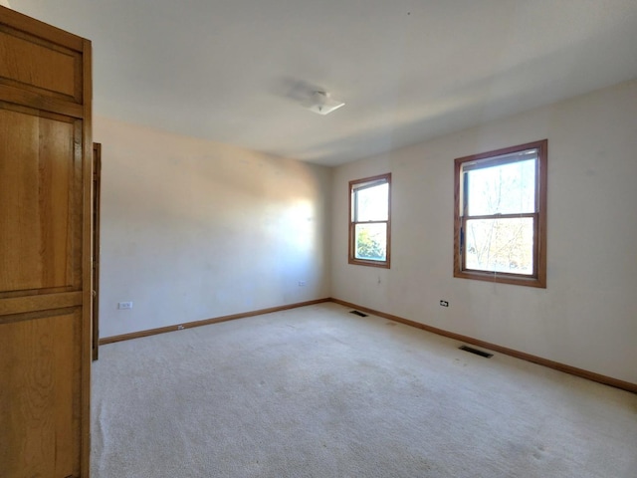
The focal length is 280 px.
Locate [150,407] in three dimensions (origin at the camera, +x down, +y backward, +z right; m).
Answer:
(1.27, -2.09, -1.26)

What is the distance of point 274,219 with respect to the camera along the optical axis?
467 centimetres

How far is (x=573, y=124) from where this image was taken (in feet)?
8.84

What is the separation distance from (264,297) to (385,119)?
10.4ft

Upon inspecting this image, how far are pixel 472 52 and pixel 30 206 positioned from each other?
274 centimetres

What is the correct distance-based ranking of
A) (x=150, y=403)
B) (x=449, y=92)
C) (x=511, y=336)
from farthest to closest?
(x=511, y=336) → (x=449, y=92) → (x=150, y=403)

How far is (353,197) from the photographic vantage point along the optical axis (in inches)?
201

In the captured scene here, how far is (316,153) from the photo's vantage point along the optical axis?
460 cm

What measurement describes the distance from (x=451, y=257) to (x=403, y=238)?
2.49ft

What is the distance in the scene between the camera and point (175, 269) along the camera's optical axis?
3756 mm

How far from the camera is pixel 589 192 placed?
8.54 feet

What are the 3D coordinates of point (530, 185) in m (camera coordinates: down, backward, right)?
(-0.57, -3.00, 2.28)

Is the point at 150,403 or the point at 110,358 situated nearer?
the point at 150,403

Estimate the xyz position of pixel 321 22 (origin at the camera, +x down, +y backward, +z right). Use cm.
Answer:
(-137, -176, 2)

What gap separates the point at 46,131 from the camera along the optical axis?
1140 millimetres

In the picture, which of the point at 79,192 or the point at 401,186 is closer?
the point at 79,192

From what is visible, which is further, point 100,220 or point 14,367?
point 100,220

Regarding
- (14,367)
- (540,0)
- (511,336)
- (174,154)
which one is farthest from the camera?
(174,154)

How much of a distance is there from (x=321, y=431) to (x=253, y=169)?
3.66 meters

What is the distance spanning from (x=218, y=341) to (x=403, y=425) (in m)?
2.33

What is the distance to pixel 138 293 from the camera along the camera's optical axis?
11.4 feet

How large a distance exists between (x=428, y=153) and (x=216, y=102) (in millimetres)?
2782

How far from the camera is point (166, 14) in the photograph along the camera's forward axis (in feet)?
5.58
